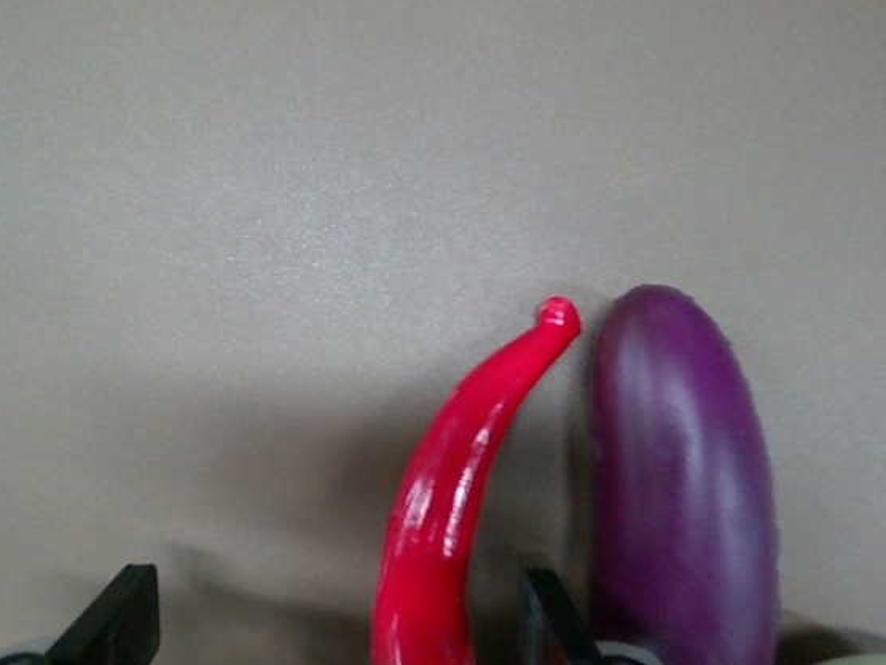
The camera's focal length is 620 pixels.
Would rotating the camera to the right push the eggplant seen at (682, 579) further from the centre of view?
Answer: no
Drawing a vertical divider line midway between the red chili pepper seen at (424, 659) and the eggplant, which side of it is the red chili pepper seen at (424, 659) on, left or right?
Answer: left
